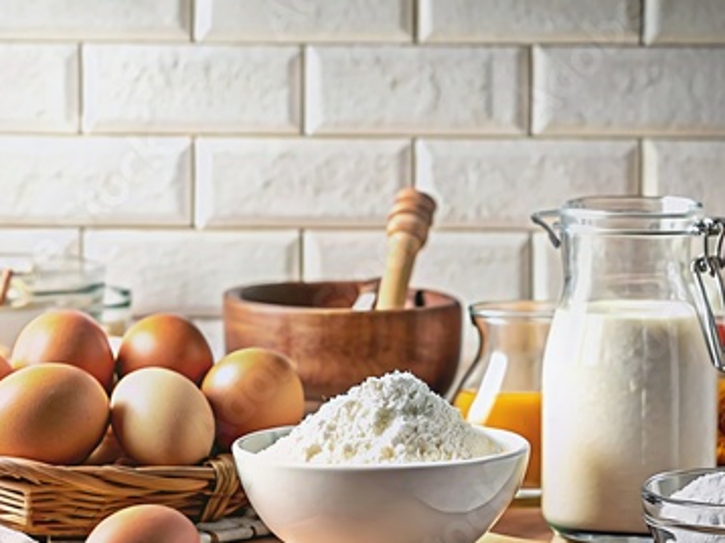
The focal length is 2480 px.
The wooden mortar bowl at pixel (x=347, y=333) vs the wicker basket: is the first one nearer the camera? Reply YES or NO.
NO
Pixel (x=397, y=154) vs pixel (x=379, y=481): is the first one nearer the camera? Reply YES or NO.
NO
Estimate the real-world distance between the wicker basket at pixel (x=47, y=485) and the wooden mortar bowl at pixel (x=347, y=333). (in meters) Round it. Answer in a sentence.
I get 0.3 metres.
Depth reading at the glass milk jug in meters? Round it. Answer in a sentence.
It's roughly 1.2 metres from the lens.
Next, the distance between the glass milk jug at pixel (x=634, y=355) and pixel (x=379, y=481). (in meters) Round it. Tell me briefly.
About 0.2 metres, straight-line.
